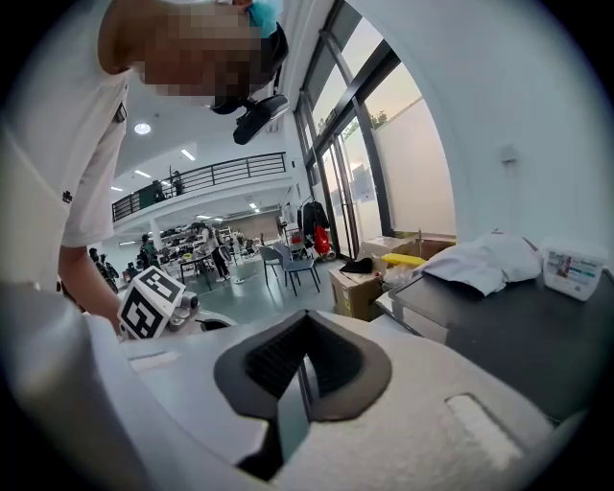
Now find how far the point at [286, 144] is from the point at [265, 173]. Use cm.
116 cm
What's the 3D distance the point at [336, 158] to the point at [399, 220], in cm?
150 cm
what is distance of the point at [238, 299] to the camera
Use cm.
217 cm
Give me the depth of the point at [330, 224]. Use cm.
314 cm
